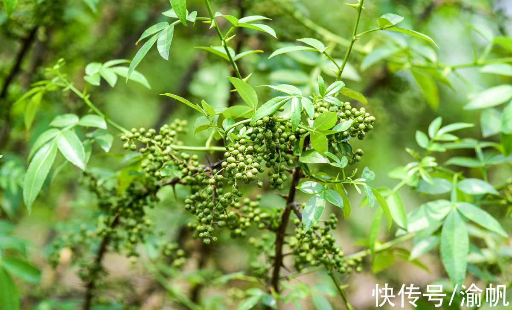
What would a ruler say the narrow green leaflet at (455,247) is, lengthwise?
6.4 centimetres
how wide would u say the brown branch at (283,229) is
0.7 centimetres
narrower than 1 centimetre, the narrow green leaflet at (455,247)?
no
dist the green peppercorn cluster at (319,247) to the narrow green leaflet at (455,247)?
13.4 centimetres
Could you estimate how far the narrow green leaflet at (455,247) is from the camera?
46.5 centimetres
